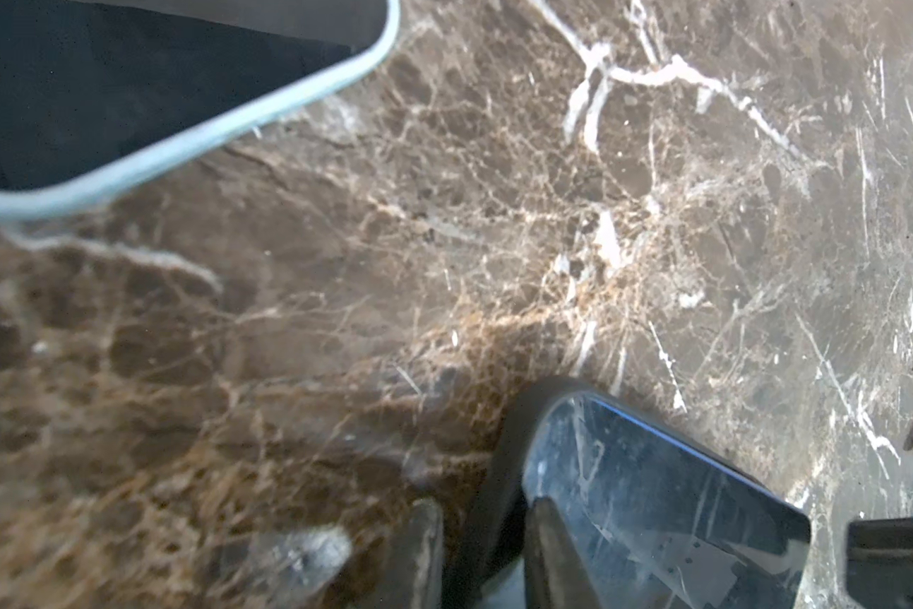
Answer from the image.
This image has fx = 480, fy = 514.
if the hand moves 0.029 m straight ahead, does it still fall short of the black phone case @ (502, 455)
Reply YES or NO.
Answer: NO.
